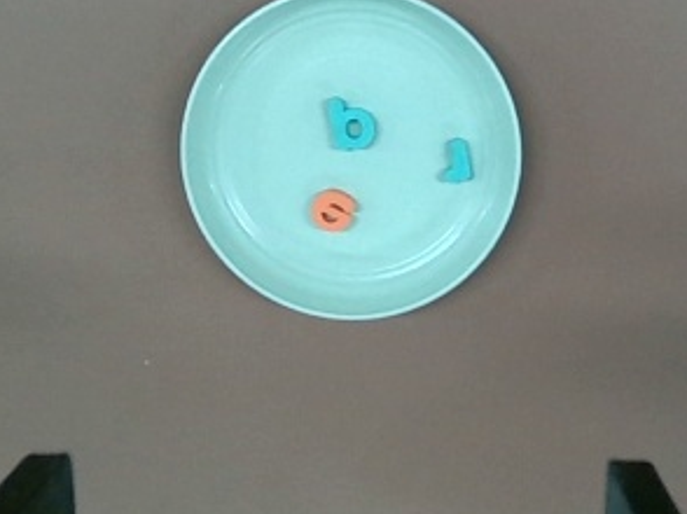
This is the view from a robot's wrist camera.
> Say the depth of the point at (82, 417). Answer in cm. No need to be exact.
62
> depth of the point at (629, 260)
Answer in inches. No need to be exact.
22
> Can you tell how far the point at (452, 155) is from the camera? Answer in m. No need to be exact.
0.54
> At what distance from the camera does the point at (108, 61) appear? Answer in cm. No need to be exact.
55
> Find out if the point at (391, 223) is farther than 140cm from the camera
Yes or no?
no
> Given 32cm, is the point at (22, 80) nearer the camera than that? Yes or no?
no
